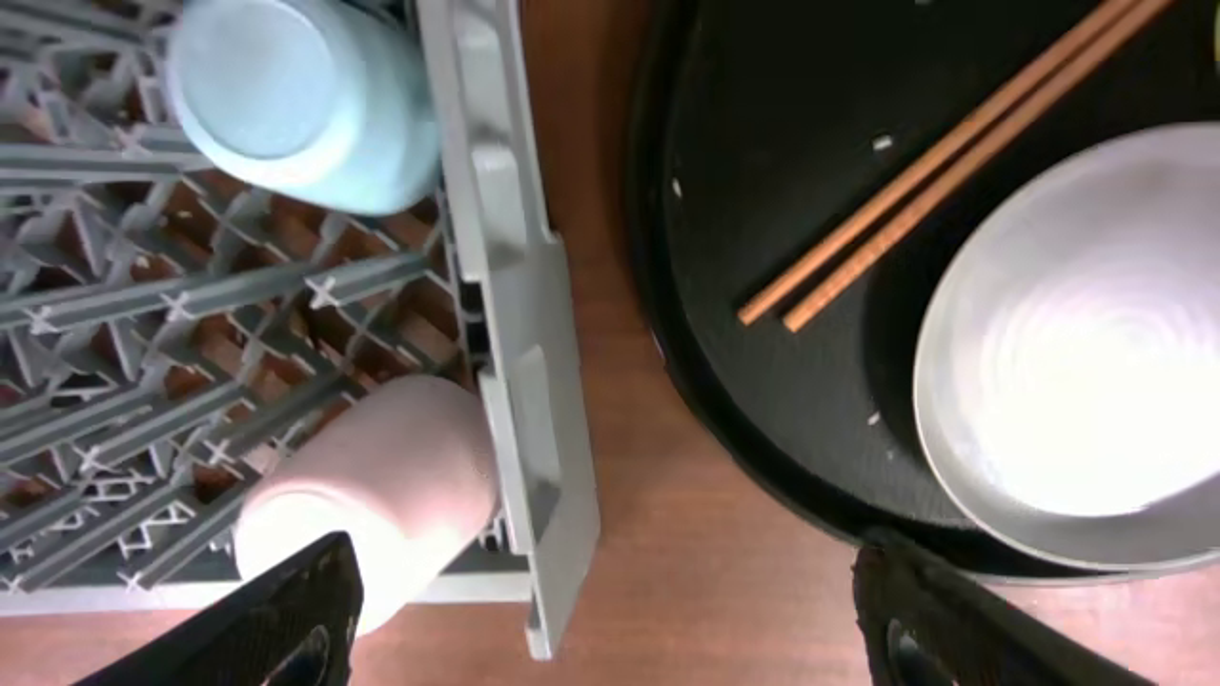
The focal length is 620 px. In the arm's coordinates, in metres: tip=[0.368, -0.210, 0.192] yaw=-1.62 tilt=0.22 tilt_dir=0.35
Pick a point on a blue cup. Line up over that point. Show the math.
Blue cup: pixel (286, 96)
Spot straight below the gripper: (647, 319)
Gap right in the picture ~ -0.099 m
Gap up in the picture ~ 0.081 m
Picture right, in the arm's axes = (cos(yaw), sin(yaw)) = (cos(-1.62), sin(-1.62)) = (-0.049, -0.999)
Picture up, in the arm's axes = (-sin(yaw), cos(yaw)) = (0.999, -0.049)
Move = gap right * picture right + gap up * picture up = -0.099 * (-0.049, -0.999) + 0.081 * (0.999, -0.049) = (0.086, 0.095) m
New position = tip + move = (0.368, -0.210) + (0.086, 0.095) = (0.454, -0.115) m
Length of the move = sqrt(0.086**2 + 0.095**2) = 0.128 m
Lined up before moving (within 0.02 m)? 0.128 >= 0.02, so no
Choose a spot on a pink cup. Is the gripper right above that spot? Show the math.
Pink cup: pixel (372, 500)
Spot straight below the gripper: (647, 319)
Gap right in the picture ~ -0.077 m
Gap up in the picture ~ -0.035 m
Picture right, in the arm's axes = (cos(yaw), sin(yaw)) = (cos(-1.62), sin(-1.62)) = (-0.049, -0.999)
Picture up, in the arm's axes = (-sin(yaw), cos(yaw)) = (0.999, -0.049)
Move = gap right * picture right + gap up * picture up = -0.077 * (-0.049, -0.999) + (-0.035) * (0.999, -0.049) = (-0.031, 0.079) m
New position = tip + move = (0.368, -0.210) + (-0.031, 0.079) = (0.337, -0.131) m
Length of the move = sqrt((-0.031)**2 + 0.079**2) = 0.085 m
Lined up (within 0.02 m)? 0.085 >= 0.02, so no
